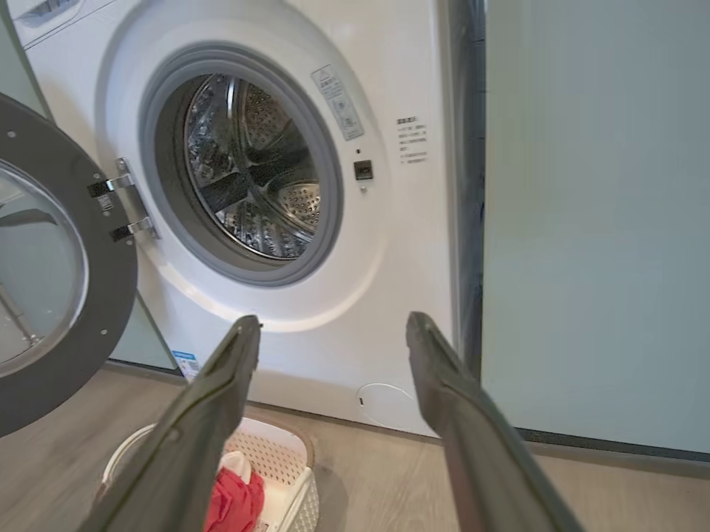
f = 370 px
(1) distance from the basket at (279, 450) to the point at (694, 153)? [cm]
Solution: My estimate is 61.2 cm.
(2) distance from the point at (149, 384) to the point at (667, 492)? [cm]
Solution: My estimate is 105.3 cm.
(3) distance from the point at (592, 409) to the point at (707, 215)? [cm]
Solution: My estimate is 28.0 cm.
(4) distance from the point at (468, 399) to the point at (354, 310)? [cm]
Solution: My estimate is 44.9 cm.
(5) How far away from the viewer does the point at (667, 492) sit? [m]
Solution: 0.513 m or so.
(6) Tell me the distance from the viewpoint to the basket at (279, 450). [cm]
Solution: About 55.0 cm from the camera.
